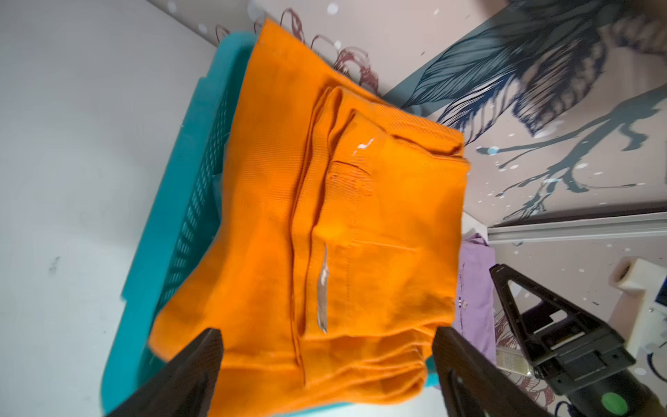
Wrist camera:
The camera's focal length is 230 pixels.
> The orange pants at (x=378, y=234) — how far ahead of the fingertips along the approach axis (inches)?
approx. 5.2 in
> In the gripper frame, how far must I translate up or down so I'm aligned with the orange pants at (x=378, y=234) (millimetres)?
41 mm down
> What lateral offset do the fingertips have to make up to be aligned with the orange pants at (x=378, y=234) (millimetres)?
47 mm to the right
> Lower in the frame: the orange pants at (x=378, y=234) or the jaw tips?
the jaw tips
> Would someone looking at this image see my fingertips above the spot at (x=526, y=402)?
yes
